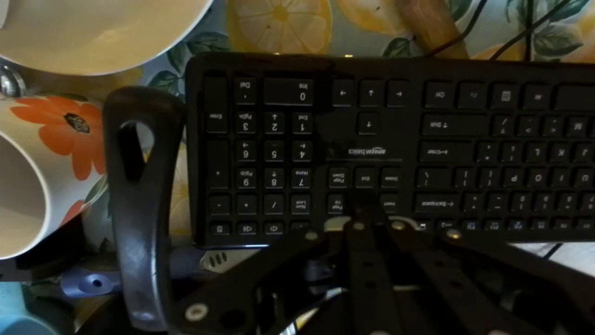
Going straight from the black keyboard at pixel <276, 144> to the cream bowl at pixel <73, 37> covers 156 millimeters.
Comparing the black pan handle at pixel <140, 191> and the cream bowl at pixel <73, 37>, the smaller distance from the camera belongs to the black pan handle.
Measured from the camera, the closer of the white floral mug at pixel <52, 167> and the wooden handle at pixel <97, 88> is the white floral mug.
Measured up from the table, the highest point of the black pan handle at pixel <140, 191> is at 113 millimeters.
